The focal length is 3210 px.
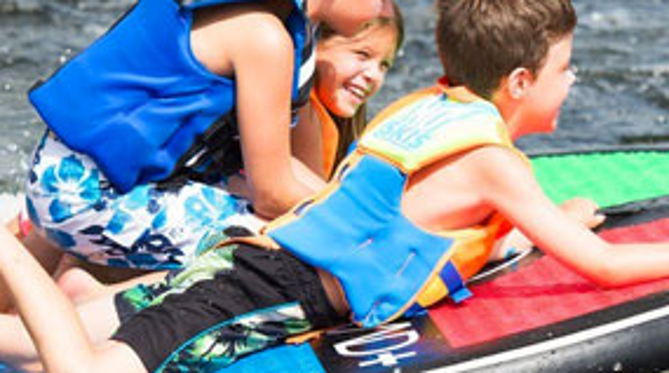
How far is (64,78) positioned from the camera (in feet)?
30.0

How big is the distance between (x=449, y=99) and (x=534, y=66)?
0.83 ft

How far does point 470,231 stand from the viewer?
29.7ft

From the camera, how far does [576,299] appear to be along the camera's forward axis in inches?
360

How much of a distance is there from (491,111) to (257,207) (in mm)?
872

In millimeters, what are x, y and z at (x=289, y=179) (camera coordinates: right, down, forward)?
(-128, -20, 9226)

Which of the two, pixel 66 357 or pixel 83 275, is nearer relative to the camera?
pixel 66 357

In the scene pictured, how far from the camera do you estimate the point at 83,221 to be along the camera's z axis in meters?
9.29

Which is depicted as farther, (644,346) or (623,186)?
(623,186)

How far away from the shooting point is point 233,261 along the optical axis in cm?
883

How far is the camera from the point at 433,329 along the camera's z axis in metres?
8.95

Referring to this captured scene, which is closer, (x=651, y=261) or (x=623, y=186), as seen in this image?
(x=651, y=261)

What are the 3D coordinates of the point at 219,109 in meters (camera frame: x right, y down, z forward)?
(-0.32, -0.22, 9.07)

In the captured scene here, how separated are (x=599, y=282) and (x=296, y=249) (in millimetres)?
883

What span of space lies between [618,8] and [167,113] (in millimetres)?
11622

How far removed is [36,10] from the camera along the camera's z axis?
19.8 meters

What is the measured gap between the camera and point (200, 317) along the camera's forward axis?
337 inches

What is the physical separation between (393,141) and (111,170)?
2.91ft

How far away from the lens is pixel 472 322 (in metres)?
9.00

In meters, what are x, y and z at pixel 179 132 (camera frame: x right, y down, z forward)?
(-0.44, -0.15, 9.17)

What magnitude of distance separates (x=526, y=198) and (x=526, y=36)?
49 cm
